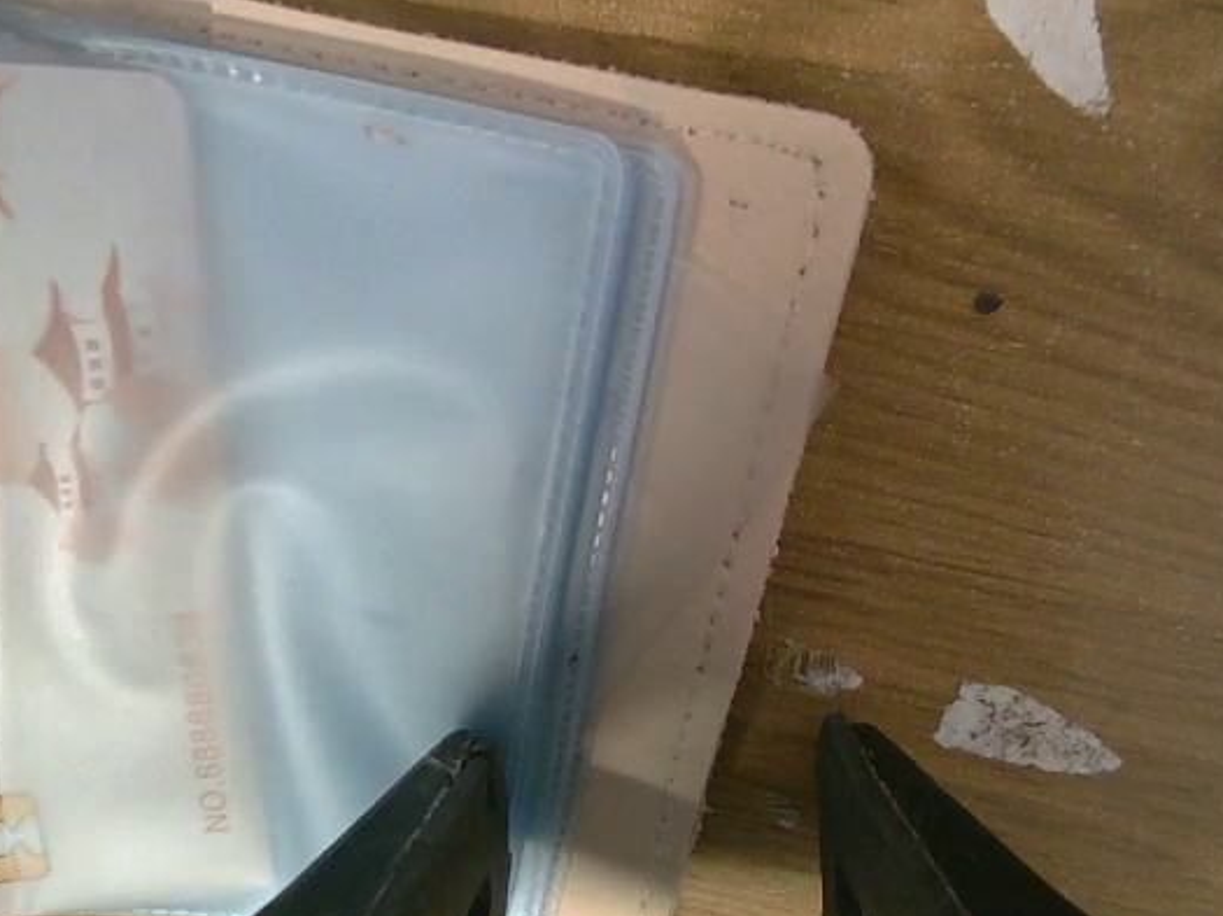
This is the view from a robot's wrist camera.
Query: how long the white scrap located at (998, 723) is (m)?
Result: I'd say 0.017 metres.
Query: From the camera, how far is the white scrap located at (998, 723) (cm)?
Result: I'd estimate 9.2 centimetres.
